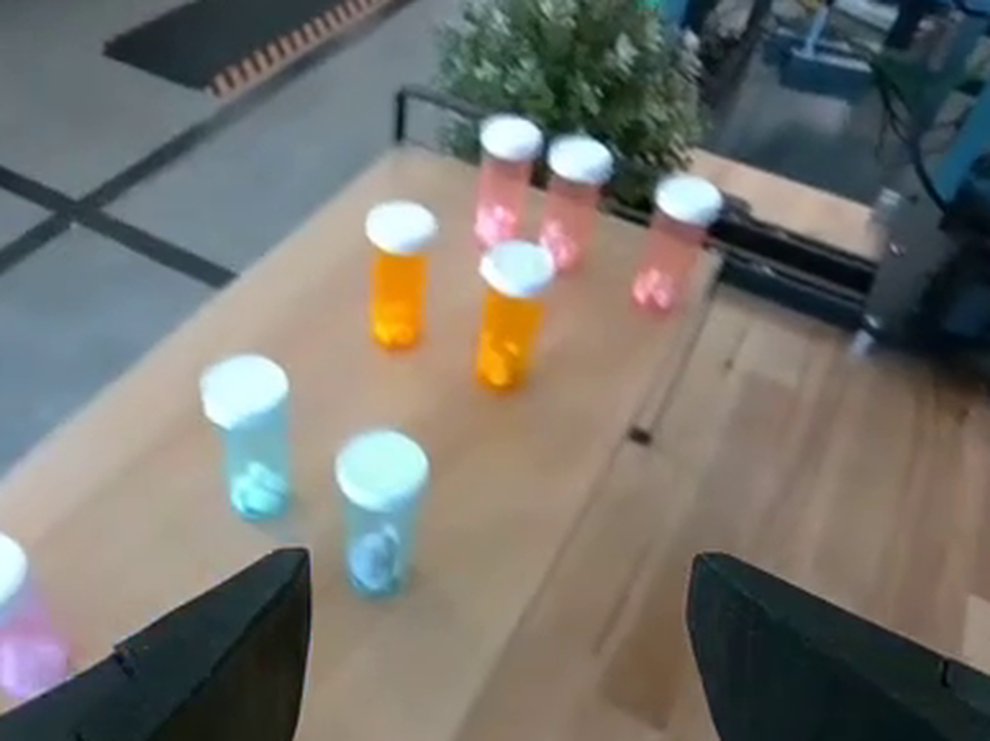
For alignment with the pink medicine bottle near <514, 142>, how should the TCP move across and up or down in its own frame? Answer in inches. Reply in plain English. The alignment correction needed for the pink medicine bottle near <514, 142> in the gripper frame is 0.9 inches to the right and 2.3 inches up.
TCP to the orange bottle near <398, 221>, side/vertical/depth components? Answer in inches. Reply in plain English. Seen from the gripper's frame, the fingertips reach the orange bottle near <398, 221> by moving 1.1 inches to the left, 1.1 inches up and 9.7 inches forward.
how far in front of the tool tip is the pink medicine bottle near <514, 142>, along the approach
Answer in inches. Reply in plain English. Counting only the direction the gripper points, the pink medicine bottle near <514, 142> is ahead of the jaw tips by 12.5 inches.
